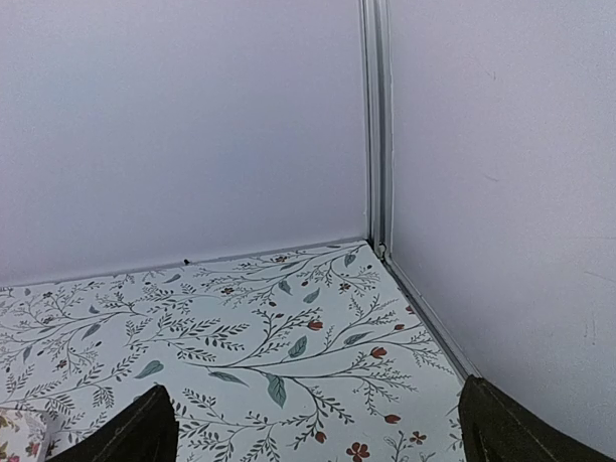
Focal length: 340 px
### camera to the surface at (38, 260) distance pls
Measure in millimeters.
455 mm

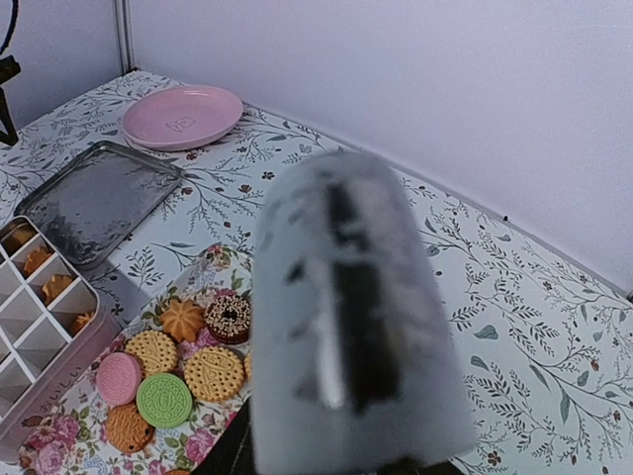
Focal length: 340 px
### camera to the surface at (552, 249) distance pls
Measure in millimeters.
438 mm

